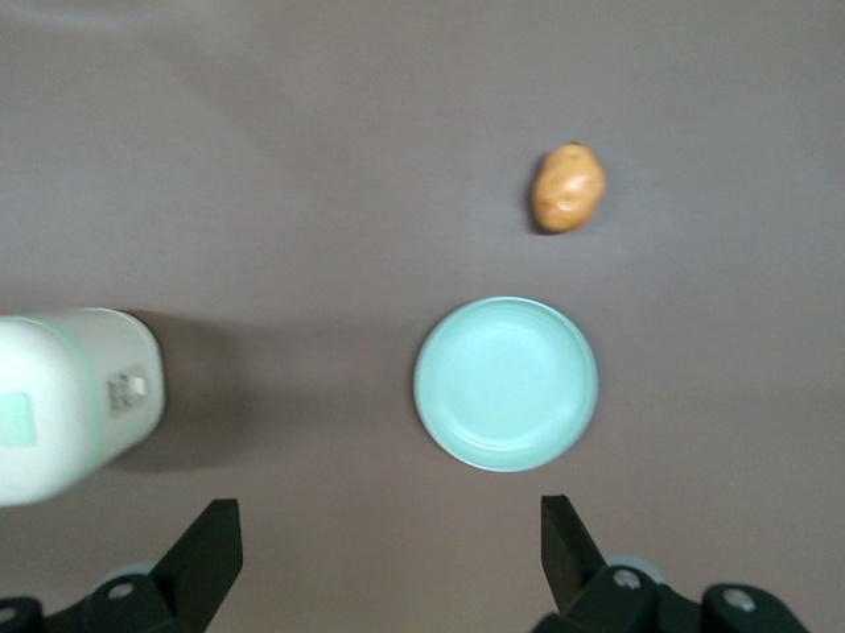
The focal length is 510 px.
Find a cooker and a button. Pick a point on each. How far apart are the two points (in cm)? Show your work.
Cooker: at (73, 402), depth ≈ 42.7 cm
Button: at (15, 420), depth ≈ 41.1 cm
Gap in the image plane ≈ 3.8 cm
Depth gap = 42.7 - 41.1 = 1.6 cm
Distance = √(gap in the image plane² + depth gap²) = √(3.8² + 1.6²) = 4.1 cm
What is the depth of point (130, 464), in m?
0.607
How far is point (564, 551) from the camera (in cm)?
11.2
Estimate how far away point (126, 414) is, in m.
0.501
